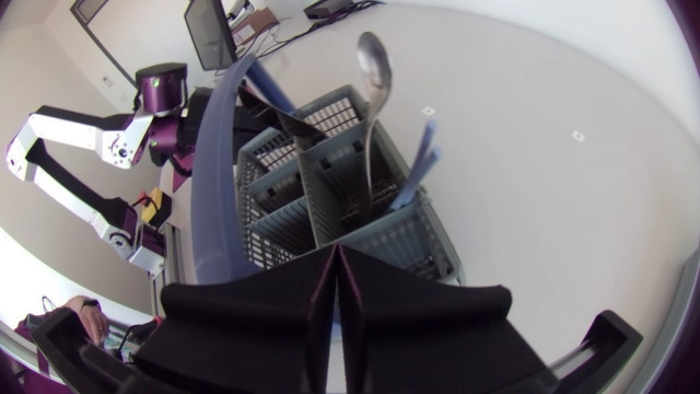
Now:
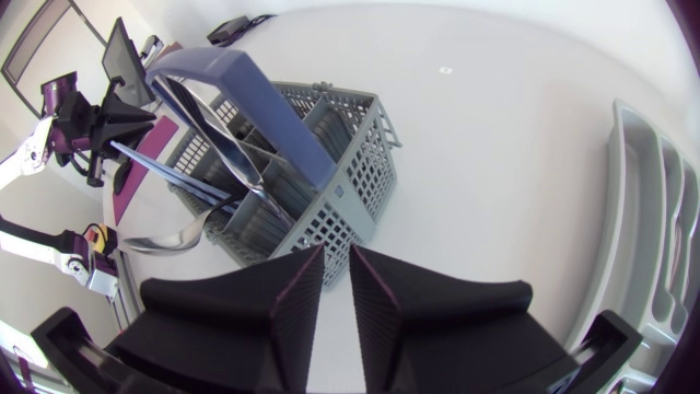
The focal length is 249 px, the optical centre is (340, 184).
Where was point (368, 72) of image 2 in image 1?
[499, 111]
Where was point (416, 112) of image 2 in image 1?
[547, 183]
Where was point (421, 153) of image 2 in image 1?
[544, 239]
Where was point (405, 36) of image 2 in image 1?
[537, 75]
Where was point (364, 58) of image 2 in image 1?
[494, 90]
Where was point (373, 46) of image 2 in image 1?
[503, 77]
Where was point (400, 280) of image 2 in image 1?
on the gripper
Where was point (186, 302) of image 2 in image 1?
on the gripper
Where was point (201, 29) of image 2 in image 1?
out of view
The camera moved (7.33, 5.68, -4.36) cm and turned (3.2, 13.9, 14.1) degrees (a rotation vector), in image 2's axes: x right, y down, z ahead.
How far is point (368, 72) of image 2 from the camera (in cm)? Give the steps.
In image 1: (499, 111)
Lens distortion: too large to triangulate
Depth ≈ 38.4 cm
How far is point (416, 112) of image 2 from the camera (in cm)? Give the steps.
In image 1: (547, 183)
Lens distortion: too large to triangulate
Depth ≈ 30.6 cm
